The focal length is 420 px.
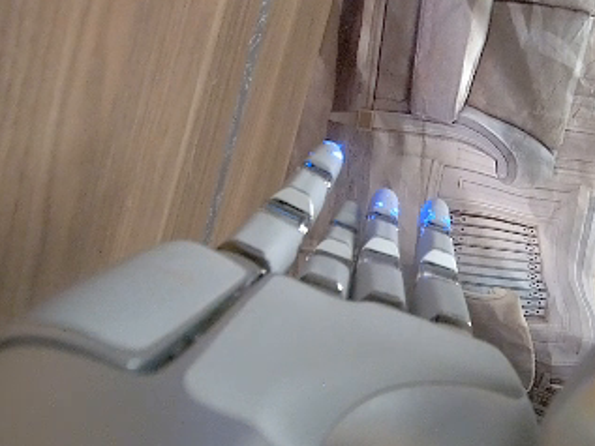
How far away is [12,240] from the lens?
0.219 m

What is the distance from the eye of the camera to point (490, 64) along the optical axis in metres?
0.577

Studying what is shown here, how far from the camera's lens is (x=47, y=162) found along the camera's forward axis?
0.728 ft

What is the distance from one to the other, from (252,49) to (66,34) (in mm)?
209

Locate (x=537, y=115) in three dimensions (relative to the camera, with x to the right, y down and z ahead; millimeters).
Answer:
(359, -152, 560)

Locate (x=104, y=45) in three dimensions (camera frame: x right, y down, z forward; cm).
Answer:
(-8.4, -7.7, 22.8)

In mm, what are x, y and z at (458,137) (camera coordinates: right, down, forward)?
(229, -113, 563)

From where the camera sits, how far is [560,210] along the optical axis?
58.4cm

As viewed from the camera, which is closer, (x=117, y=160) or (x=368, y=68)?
(x=117, y=160)

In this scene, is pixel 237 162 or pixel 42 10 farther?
pixel 237 162

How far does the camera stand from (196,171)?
0.367 m

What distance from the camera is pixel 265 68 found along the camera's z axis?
0.440 metres

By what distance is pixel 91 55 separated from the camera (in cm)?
22.2

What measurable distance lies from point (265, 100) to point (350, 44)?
20.5cm

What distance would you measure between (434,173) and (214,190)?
0.297m

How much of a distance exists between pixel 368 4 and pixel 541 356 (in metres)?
0.548

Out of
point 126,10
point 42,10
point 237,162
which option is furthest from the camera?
point 237,162

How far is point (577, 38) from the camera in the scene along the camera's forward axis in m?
0.509

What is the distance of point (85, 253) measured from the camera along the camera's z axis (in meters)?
0.269

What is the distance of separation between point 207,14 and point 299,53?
0.243 m

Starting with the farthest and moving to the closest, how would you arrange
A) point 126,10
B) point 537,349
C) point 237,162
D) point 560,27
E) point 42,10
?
point 537,349 > point 560,27 > point 237,162 > point 126,10 > point 42,10

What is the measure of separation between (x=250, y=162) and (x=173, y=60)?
0.204 metres

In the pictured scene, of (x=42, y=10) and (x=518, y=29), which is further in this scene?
(x=518, y=29)
